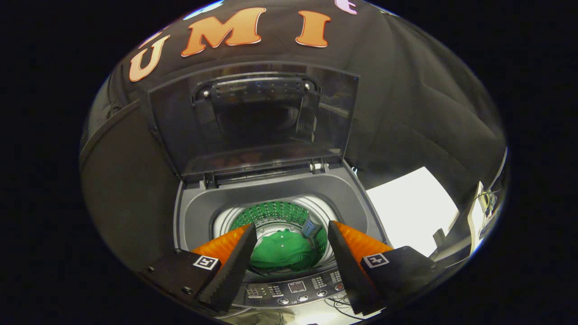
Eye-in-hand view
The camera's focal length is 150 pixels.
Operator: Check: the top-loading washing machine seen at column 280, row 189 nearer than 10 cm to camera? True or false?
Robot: false
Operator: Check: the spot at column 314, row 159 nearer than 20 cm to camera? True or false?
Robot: false
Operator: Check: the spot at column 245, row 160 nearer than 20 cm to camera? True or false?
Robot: false
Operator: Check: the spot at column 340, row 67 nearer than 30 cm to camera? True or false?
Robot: false
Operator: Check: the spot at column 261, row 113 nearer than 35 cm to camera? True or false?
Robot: true
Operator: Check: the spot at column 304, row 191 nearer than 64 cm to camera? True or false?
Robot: true
